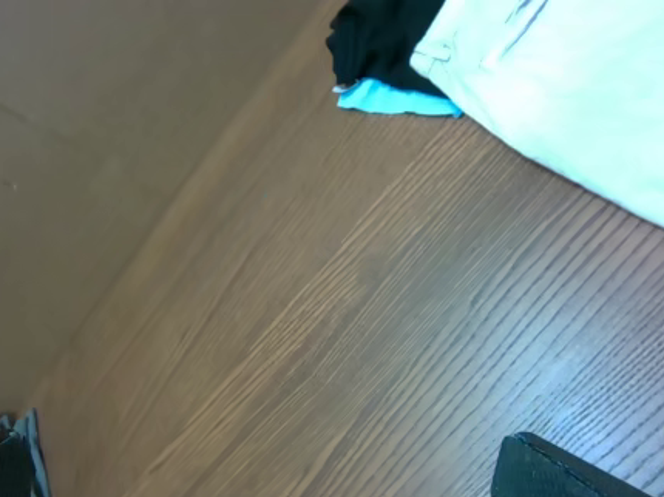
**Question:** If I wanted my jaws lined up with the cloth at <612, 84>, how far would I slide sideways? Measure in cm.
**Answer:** right 27.6

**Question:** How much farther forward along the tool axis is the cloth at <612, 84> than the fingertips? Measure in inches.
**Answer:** 13.9

